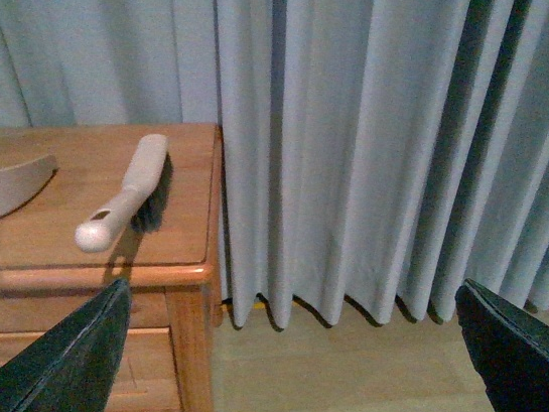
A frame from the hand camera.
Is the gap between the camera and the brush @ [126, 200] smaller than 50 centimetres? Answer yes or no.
Yes.
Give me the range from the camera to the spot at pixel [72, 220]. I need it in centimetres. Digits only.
45.6
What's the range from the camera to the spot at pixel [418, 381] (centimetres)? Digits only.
89.3
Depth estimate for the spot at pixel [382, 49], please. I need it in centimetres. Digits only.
67.6
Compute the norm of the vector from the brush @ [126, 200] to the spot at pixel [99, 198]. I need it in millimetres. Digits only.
167
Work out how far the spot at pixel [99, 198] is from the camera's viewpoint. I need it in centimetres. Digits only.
49.4
